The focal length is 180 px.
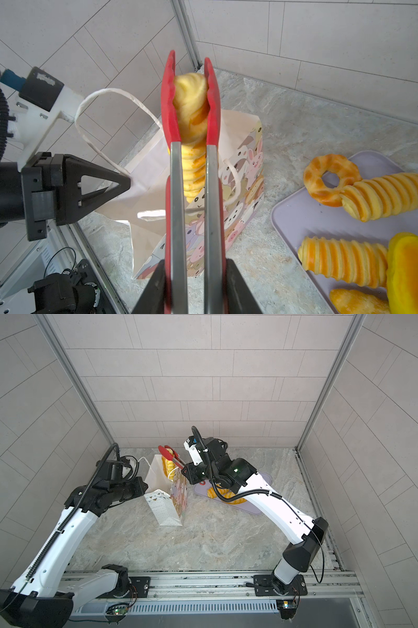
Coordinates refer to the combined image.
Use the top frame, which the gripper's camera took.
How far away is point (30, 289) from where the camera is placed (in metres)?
0.292

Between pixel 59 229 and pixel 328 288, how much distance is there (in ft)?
2.457

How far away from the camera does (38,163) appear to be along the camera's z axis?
0.528ft

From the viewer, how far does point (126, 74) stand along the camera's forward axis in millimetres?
575

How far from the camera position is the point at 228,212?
27.0 cm

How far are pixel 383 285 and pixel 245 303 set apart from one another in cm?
38.6

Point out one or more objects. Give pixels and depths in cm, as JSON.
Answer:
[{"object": "lilac tray", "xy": [307, 217], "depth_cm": 38.5}, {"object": "striped loaf", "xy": [192, 114], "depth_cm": 13.4}]

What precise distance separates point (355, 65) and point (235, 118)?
398 millimetres

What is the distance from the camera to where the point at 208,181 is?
0.103m

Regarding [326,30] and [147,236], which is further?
[326,30]

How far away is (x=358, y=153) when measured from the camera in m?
0.415

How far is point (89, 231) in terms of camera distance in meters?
0.509

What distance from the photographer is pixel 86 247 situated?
48.3 centimetres

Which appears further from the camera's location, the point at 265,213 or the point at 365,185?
the point at 265,213

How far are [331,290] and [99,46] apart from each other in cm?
74.8

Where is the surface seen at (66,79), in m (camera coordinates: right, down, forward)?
(-0.387, -0.194, 0.461)

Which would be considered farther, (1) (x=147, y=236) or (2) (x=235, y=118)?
(2) (x=235, y=118)

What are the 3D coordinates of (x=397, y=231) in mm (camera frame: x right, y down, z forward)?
(344, 129, 343)
